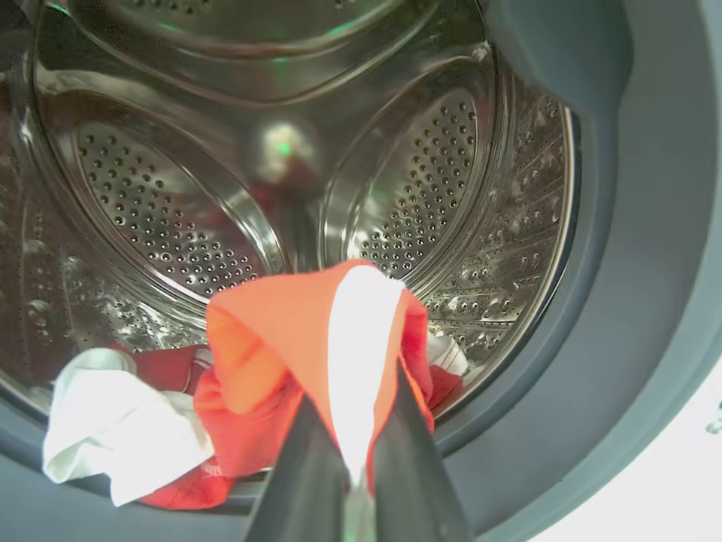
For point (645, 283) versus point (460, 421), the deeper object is point (460, 421).
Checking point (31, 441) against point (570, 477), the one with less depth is point (570, 477).
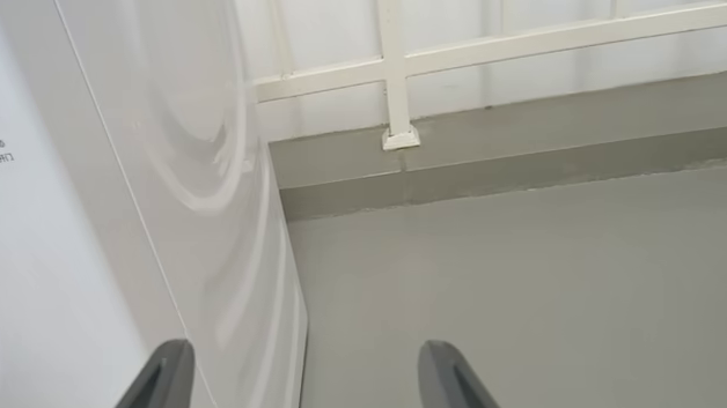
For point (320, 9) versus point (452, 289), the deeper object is point (320, 9).
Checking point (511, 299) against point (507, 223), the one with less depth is point (511, 299).
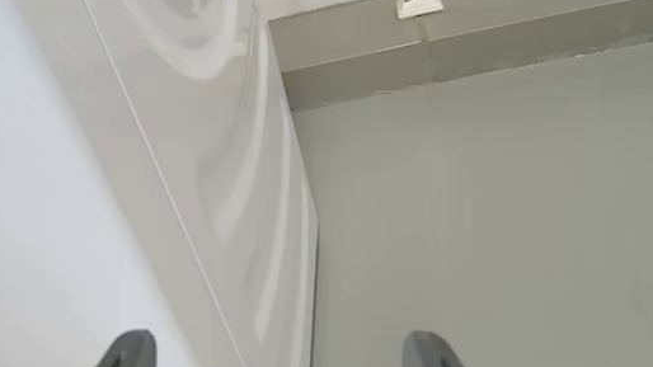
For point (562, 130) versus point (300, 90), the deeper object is point (300, 90).
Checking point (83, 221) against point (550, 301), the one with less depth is point (83, 221).
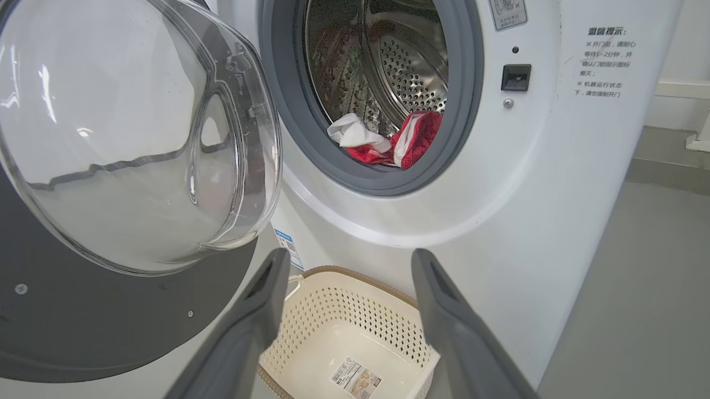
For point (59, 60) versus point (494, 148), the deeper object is point (494, 148).
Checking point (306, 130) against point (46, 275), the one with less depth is point (46, 275).
